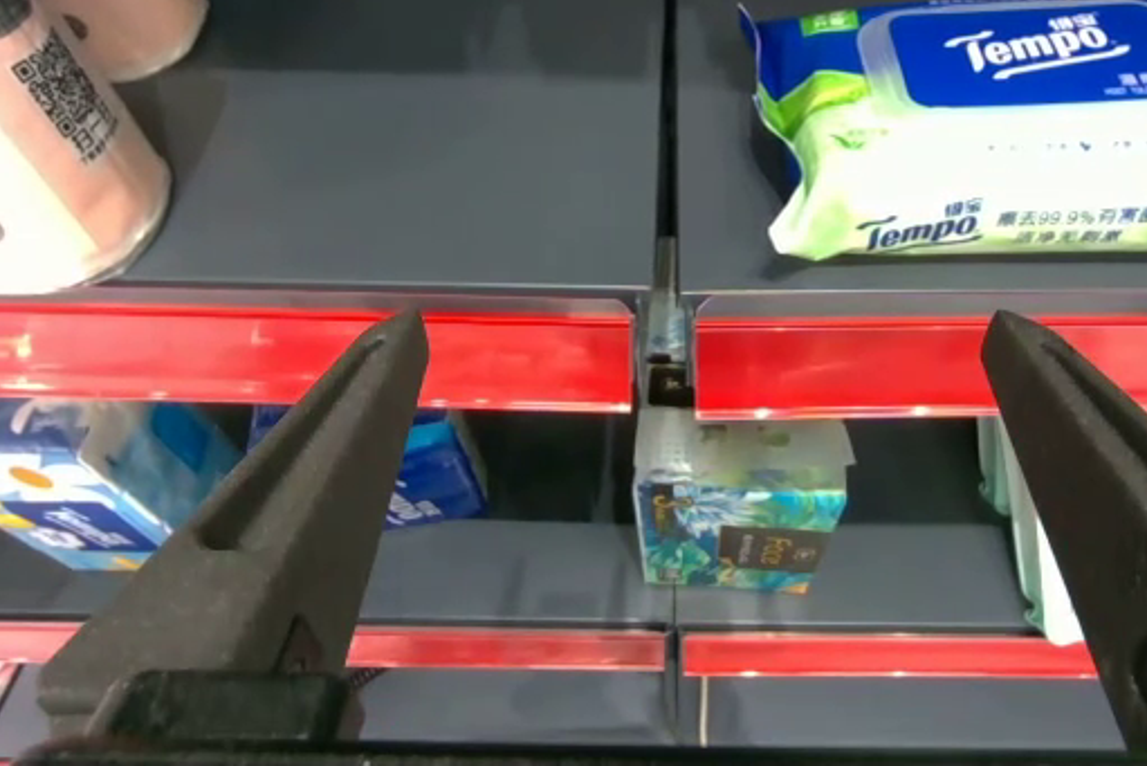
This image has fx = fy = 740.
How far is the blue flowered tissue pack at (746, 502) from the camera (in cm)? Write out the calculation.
True span ≈ 13.1 cm
Opposite edges: (635, 494), (843, 509)
Span in pixels = √((843 − 635)² + (509 − 494)²) = 209 px
Distance = focal length × true span / span in pixels = 740 × 13.1 / 209 = 46.4 cm
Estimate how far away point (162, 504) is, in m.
0.546
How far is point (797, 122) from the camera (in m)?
0.267
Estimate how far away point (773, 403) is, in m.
0.276
